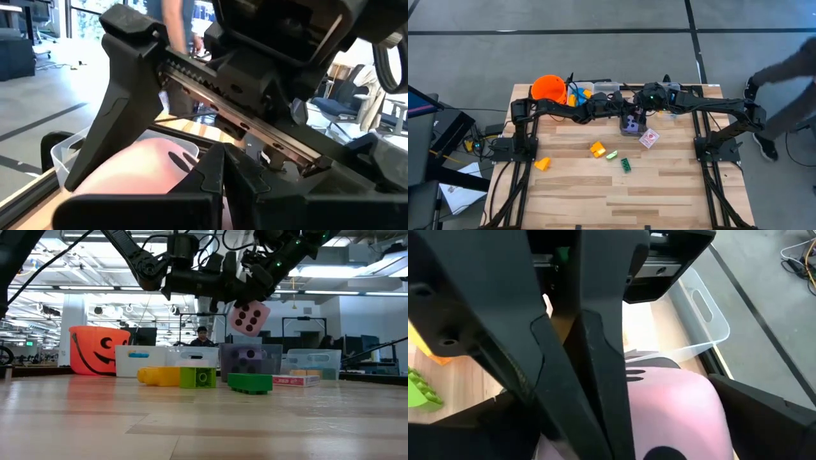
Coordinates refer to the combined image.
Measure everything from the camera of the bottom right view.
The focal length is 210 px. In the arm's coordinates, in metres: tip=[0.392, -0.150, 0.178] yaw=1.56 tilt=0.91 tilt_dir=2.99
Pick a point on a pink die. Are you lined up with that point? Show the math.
Pink die: at (676, 416)
Spot straight below the gripper: (632, 381)
Error right in the picture ≈ 0.016 m
Error up in the picture ≈ -0.020 m
Picture right, in the arm's axes = (cos(yaw), sin(yaw)) = (cos(1.56), sin(1.56)) = (0.011, 1.000)
Picture up, in the arm's axes = (-sin(yaw), cos(yaw)) = (-1.000, 0.011)
Move = error right × picture right + error up × picture up = 0.016 × (0.011, 1.000) + (-0.020) × (-1.000, 0.011) = (0.020, 0.016) m
New position = tip + move = (0.392, -0.150) + (0.020, 0.016) = (0.412, -0.134) m
Length of the move = √(0.020² + 0.016²) = 0.026 m
Lined up (within 0.02 m)? 0.026 ≥ 0.02, so no
